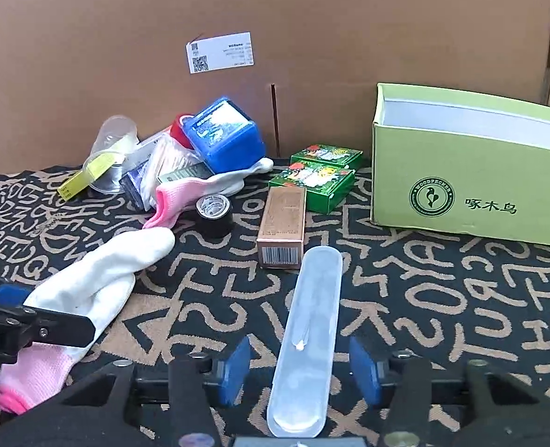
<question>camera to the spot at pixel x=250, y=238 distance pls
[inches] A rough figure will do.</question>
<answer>Roughly 11 inches from the viewpoint.</answer>
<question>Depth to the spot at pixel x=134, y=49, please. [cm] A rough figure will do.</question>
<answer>38 centimetres, roughly.</answer>
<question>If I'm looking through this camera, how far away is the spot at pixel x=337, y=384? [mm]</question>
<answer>Close to 158 millimetres.</answer>
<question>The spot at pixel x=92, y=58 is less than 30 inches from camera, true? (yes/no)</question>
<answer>yes</answer>
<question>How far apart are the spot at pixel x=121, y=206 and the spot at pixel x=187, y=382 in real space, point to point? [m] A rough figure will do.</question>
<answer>Somewhere around 0.31 metres.</answer>
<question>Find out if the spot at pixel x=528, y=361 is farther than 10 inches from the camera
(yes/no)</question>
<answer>no</answer>
